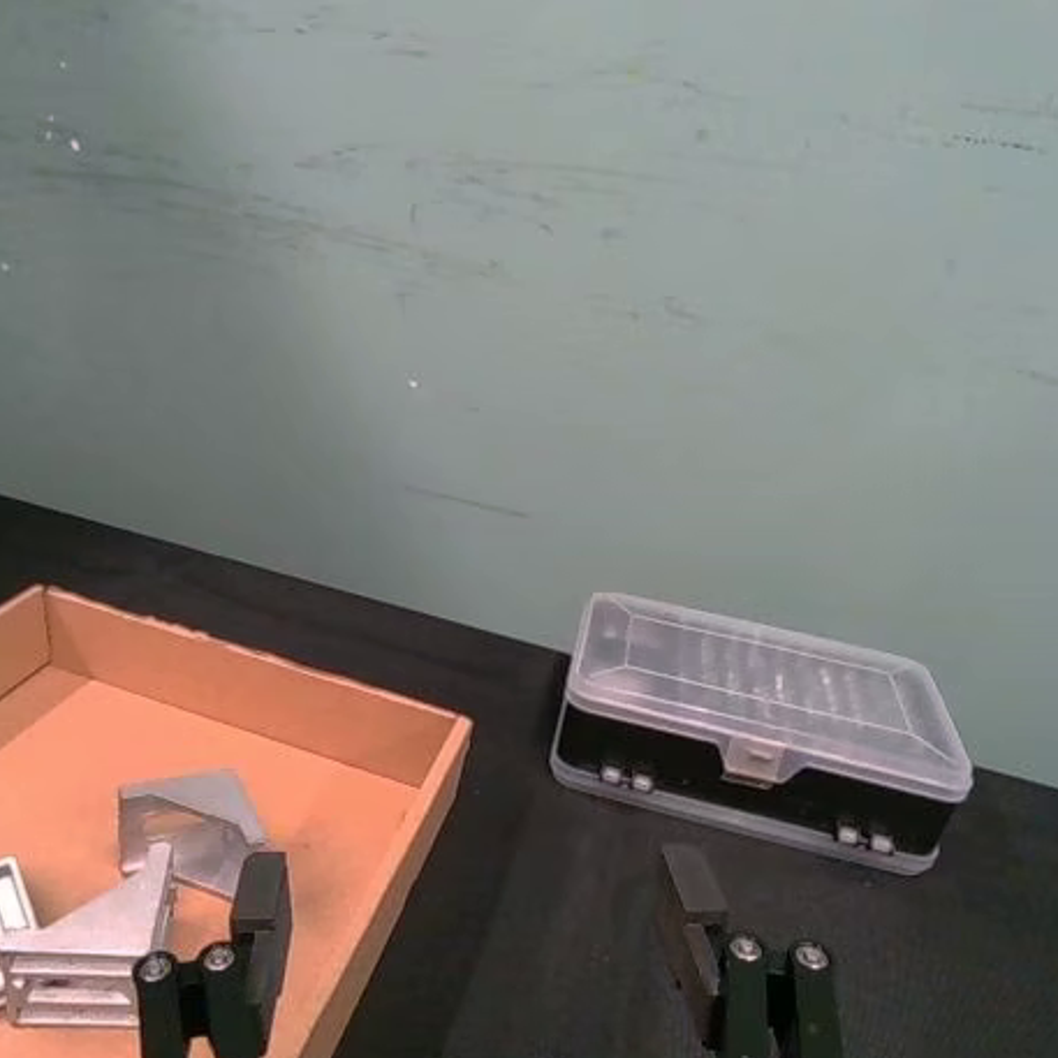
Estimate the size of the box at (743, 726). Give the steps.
Physical size ≈ 15.4 cm
Endpoints: (568, 682), (970, 783)
Apparent size = √((970 - 568)² + (783 - 682)²) = 414 px
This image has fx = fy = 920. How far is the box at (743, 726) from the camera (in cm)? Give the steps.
Distance from the camera = focal length · physical size / apparent size = 920 · 15.4 / 414 = 34.2 cm
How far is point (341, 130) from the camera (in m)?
0.677
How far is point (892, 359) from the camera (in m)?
0.607
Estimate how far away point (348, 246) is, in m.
0.710
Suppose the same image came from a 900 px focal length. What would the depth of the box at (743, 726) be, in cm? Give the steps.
Distance from the camera = focal length · physical size / apparent size = 900 · 15.4 / 414 = 33.5 cm
